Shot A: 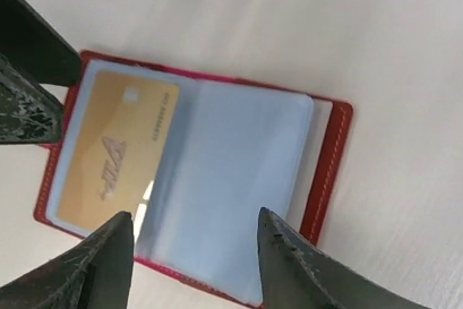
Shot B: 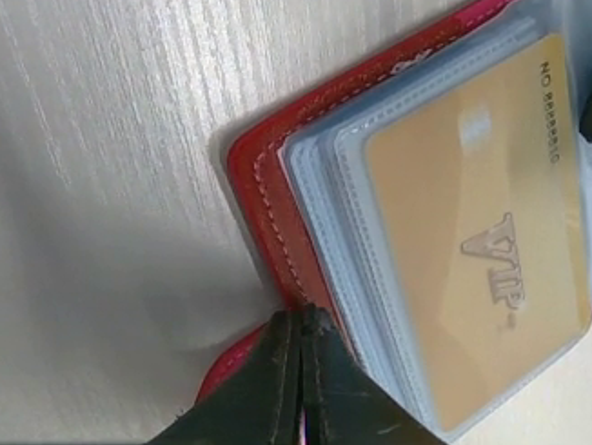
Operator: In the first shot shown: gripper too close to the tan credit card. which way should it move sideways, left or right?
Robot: right
